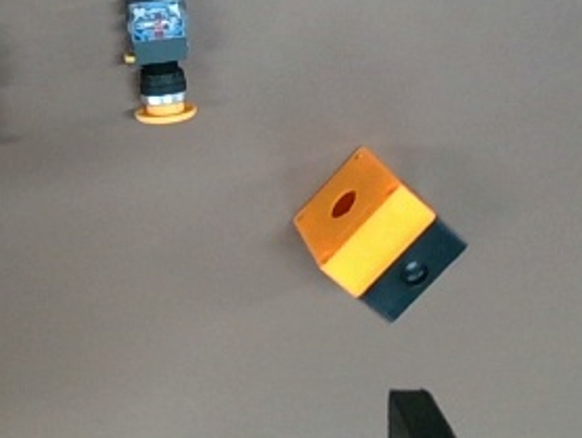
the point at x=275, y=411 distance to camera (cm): 64.3
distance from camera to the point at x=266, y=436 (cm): 65.1
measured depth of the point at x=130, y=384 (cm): 60.2
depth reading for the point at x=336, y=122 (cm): 55.4
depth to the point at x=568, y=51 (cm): 57.3
